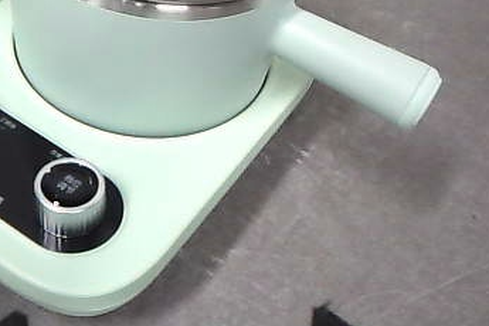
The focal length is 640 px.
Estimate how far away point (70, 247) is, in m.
0.295
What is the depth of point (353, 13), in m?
0.524
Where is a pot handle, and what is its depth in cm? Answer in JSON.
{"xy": [379, 77], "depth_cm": 30.2}
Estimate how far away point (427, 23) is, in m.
0.527
